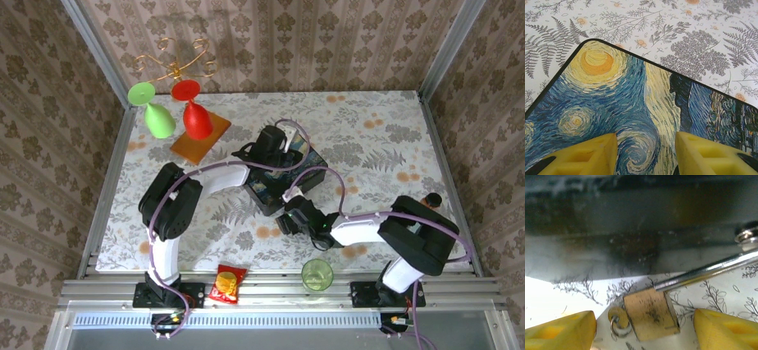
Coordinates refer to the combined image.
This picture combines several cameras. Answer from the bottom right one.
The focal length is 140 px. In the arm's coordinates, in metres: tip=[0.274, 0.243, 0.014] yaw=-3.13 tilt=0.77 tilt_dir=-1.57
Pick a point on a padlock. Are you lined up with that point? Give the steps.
Padlock: pixel (650, 313)
Where the gripper would land, going straight down: (644, 316)
Offset right in the image ≈ 0.004 m
Offset up in the image ≈ 0.002 m
Image right, in the arm's axes = (cos(yaw), sin(yaw)) = (cos(-3.13), sin(-3.13)) = (-1.000, -0.012)
Image up, in the arm's axes = (-sin(yaw), cos(yaw)) = (0.012, -1.000)
Move = offset right × image right + offset up × image up = 0.004 × (-1.000, -0.012) + 0.002 × (0.012, -1.000) = (-0.004, -0.002) m
Goal = tip + move = (0.274, 0.243) + (-0.004, -0.002) = (0.270, 0.241) m
Length of the move = √((-0.004)² + (-0.002)²) = 0.004 m
Lined up (within 0.02 m)? 0.004 < 0.02, so yes
